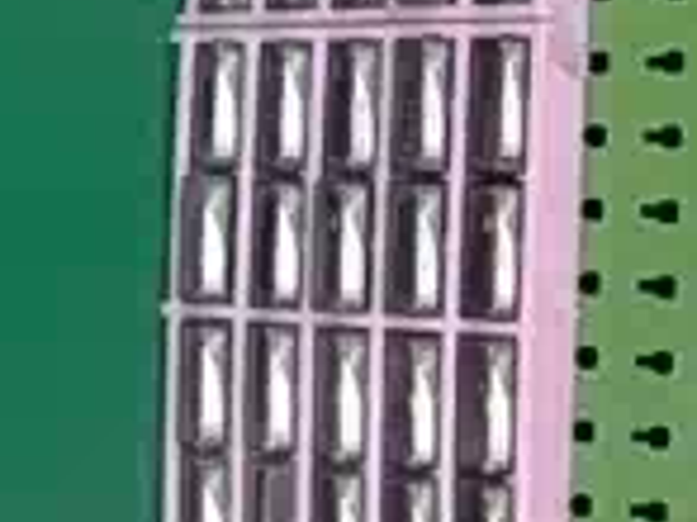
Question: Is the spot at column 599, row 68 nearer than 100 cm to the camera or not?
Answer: Yep.

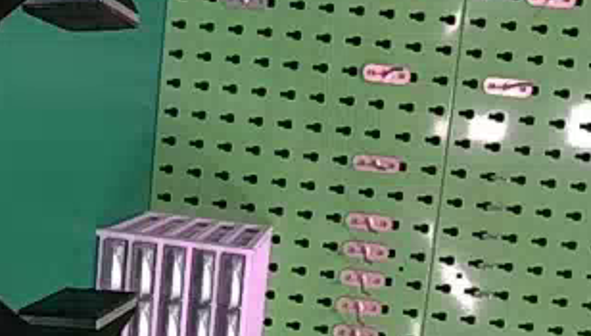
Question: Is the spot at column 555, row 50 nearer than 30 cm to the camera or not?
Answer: Nope.

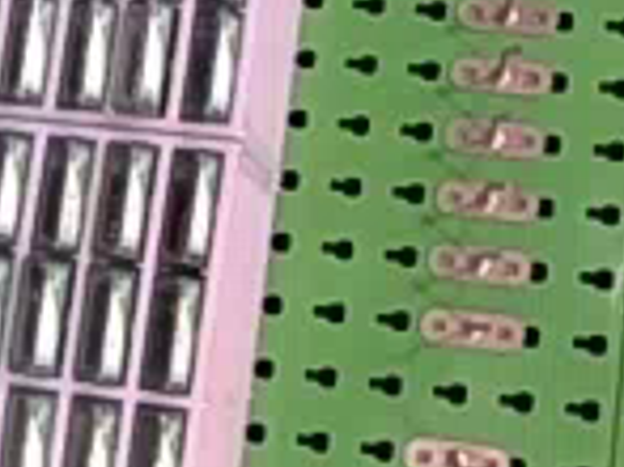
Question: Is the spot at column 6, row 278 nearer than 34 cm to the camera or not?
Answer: Nope.

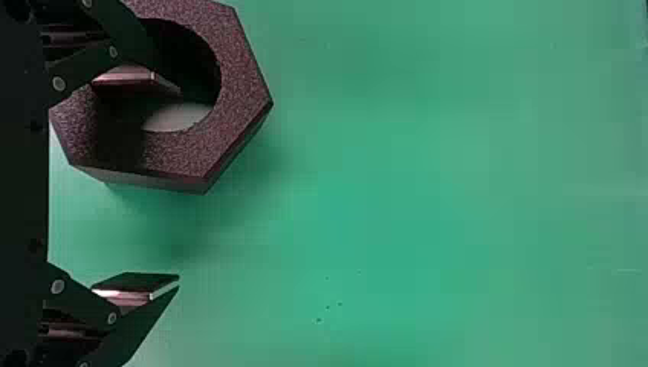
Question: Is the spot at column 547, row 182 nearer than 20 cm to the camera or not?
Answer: Nope.

